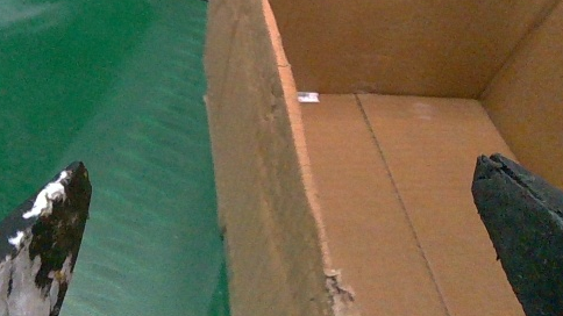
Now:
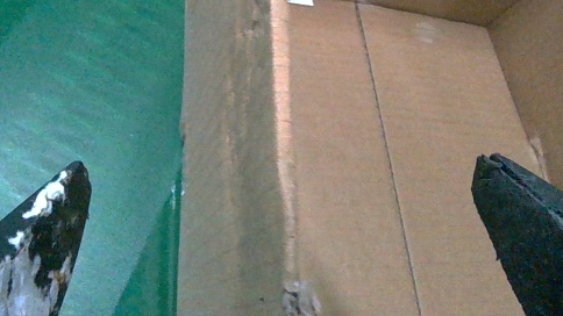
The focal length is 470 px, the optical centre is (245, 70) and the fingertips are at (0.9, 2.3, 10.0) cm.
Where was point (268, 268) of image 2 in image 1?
[312, 274]
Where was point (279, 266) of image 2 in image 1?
[319, 264]
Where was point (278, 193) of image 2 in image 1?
[310, 214]
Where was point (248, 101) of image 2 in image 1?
[277, 165]
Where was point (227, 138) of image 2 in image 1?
[265, 203]
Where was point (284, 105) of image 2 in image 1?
[304, 154]
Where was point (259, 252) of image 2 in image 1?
[304, 266]
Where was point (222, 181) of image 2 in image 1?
[266, 239]
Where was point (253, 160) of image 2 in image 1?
[288, 206]
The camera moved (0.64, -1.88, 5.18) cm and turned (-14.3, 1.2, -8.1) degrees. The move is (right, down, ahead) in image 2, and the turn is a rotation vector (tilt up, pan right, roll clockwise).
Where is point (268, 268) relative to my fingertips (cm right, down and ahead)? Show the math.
Match in image 1: (312, 274)
Lens distortion: small
Without the rotation = (312, 274) rotated by (14.3, -1.2, 8.1) degrees = (278, 152)
Disparity in y = 152 - 268 = -116 px
Pixels from centre = 152 - 70 = 82 px
Depth = (focal length * move down - pixels from centre * move ahead) / disparity = (470 * (-1.88) - 82 * 5.18) / (-116) = (-883.6 - 424.76) / (-116) = -1308.36 / (-116) = 11.3 cm
Right of the camera = (x - centre x) * depth / focal length = (268 - 245) * 11.3 / 470 = 0.6 cm
Down from the camera = (y - centre y) * depth / focal length = (268 - 70) * 11.3 / 470 = 4.8 cm
From the fingertips = (right, down, depth) - fingertips = (0.6, 4.8, 11.3) - (0.9, 2.3, 10.0) = (-0.3, 2.5, 1.3) cm
Between the fingers? no
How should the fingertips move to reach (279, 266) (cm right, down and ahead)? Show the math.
Match in image 1: (319, 264)
Lens distortion: small
Without the rotation = (319, 264) rotated by (14.3, -1.2, 8.1) degrees = (286, 144)
Disparity in y = 144 - 266 = -122 px
Pixels from centre = 144 - 70 = 74 px
Depth = (focal length * move down - pixels from centre * move ahead) / disparity = (470 * (-1.88) - 74 * 5.18) / (-122) = (-883.6 - 383.32) / (-122) = -1266.92 / (-122) = 10.4 cm
Right of the camera = (x - centre x) * depth / focal length = (279 - 245) * 10.4 / 470 = 0.8 cm
Down from the camera = (y - centre y) * depth / focal length = (266 - 70) * 10.4 / 470 = 4.3 cm
From the fingertips = (right, down, depth) - fingertips = (0.8, 4.3, 10.4) - (0.9, 2.3, 10.0) = (-0.1, 2.0, 0.4) cm
Between the fingers? no
